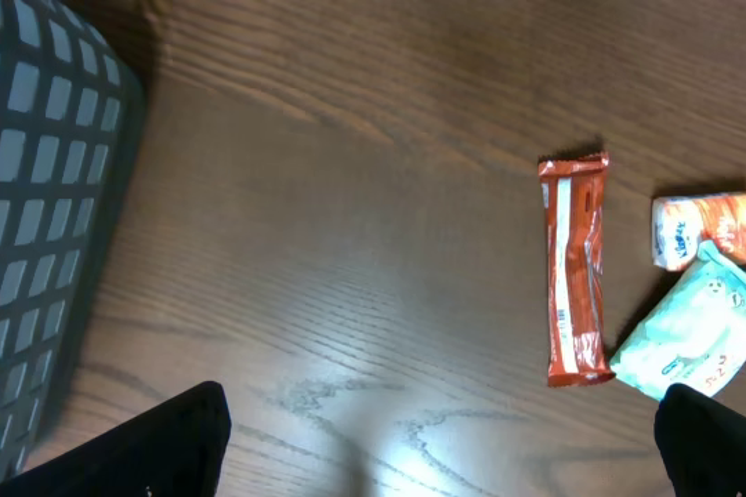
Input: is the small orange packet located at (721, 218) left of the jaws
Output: nope
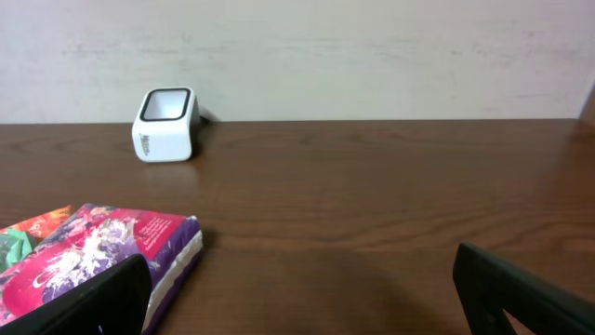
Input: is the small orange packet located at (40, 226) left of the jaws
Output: yep
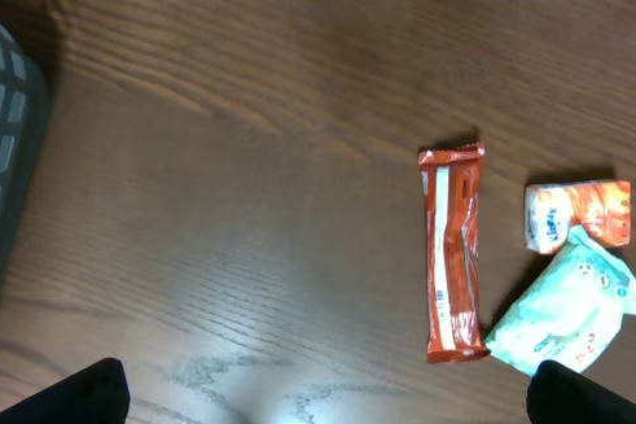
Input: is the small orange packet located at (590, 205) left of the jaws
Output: nope
